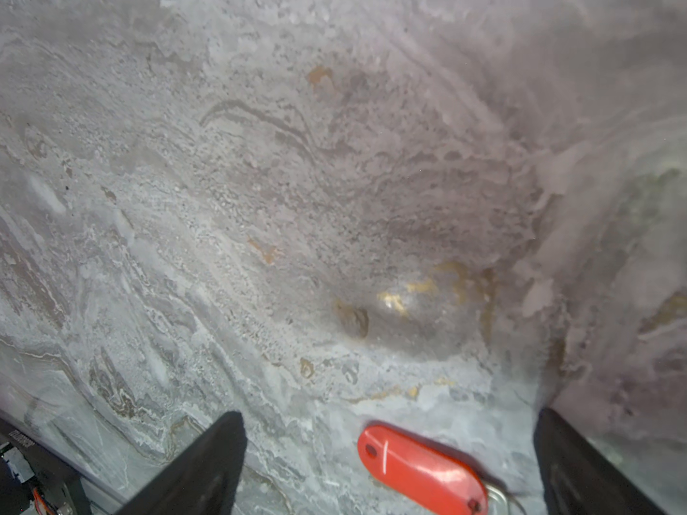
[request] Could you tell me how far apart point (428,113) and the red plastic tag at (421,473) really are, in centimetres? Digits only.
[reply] 11.3
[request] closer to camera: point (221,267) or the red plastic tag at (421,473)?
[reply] red plastic tag at (421,473)
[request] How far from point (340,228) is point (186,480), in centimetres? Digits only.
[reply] 7.2
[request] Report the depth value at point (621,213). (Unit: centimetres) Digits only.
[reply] 6.7
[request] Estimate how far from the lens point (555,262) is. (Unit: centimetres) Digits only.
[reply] 7.7
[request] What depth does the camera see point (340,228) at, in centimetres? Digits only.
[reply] 10.9
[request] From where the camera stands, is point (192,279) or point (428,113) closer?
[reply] point (428,113)
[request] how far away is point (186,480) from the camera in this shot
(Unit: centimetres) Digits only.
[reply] 8.2
